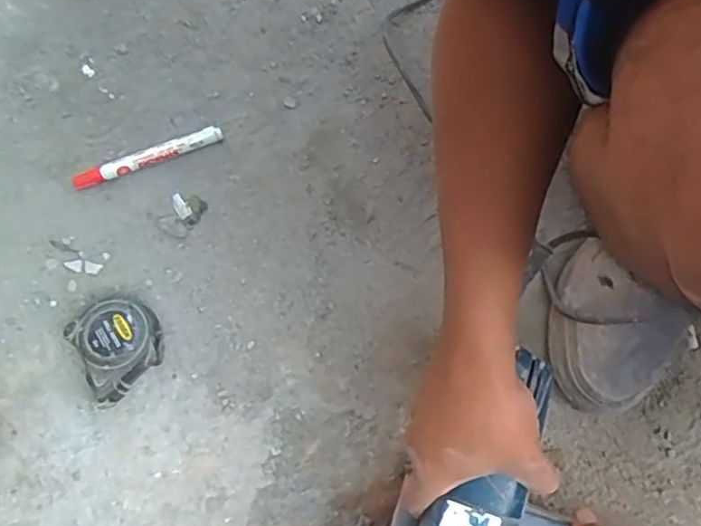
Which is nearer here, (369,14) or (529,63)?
(529,63)

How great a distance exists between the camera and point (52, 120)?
2.097 feet

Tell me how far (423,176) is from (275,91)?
17.7 cm

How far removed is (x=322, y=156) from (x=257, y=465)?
300 millimetres

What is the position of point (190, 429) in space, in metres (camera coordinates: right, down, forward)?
(-0.140, 0.146, 0.560)

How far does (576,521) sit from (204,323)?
34.9 centimetres

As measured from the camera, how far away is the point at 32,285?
60.0cm

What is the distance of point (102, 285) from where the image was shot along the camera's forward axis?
0.601 m

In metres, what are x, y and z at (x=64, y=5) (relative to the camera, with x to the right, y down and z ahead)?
(-0.299, -0.268, 0.672)

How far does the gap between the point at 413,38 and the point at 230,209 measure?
0.261 m

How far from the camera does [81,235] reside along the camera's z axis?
617 millimetres

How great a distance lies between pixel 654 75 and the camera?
0.222 meters

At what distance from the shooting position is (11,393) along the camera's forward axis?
22.47 inches

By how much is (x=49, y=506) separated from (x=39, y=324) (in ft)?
0.520

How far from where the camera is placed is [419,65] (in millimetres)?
663

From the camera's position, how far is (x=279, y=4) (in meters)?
0.679

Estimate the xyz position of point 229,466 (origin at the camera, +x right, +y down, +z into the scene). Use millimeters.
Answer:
(-105, 177, 555)

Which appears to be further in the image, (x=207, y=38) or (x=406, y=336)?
(x=207, y=38)

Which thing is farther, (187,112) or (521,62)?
(187,112)

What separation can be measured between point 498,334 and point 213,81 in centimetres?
42.9

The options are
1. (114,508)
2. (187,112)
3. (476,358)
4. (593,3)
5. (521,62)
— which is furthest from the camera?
(187,112)

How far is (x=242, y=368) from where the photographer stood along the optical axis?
574 millimetres

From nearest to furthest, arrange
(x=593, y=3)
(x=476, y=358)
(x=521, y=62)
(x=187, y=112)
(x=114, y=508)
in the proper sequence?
(x=593, y=3) < (x=521, y=62) < (x=476, y=358) < (x=114, y=508) < (x=187, y=112)
